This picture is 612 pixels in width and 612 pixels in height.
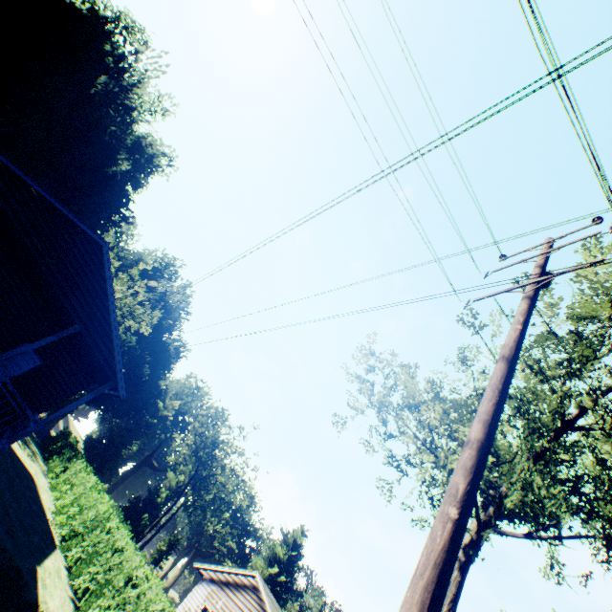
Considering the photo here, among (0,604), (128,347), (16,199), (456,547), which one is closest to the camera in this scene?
(456,547)

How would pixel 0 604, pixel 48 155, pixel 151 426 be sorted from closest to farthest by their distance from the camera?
pixel 0 604 < pixel 48 155 < pixel 151 426

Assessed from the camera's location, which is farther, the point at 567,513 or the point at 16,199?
the point at 16,199

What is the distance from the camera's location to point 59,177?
39188 mm

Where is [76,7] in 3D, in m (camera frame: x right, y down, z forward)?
(-26.82, -34.85, 35.69)

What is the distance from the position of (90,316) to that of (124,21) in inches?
2270

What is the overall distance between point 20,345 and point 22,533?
7600 millimetres

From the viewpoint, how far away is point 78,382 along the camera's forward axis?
15188 millimetres

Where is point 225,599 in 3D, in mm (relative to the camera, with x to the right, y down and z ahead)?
(-5644, 20473, 21375)

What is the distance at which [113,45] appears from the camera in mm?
44094

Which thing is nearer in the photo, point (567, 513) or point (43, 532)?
point (567, 513)

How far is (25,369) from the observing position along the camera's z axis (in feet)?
46.0

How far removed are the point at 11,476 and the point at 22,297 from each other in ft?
27.9

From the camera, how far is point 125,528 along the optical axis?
49.1 feet

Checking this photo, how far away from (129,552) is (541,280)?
16.8 meters

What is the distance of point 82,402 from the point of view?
441 inches

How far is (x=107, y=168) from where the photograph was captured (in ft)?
132

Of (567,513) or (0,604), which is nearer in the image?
(0,604)

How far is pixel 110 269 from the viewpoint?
472 inches

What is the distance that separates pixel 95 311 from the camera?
39.2 feet

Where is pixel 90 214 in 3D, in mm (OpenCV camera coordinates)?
(-32063, -13579, 45500)

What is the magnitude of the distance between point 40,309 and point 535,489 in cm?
2085

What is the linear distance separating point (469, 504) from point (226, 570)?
92.7 ft
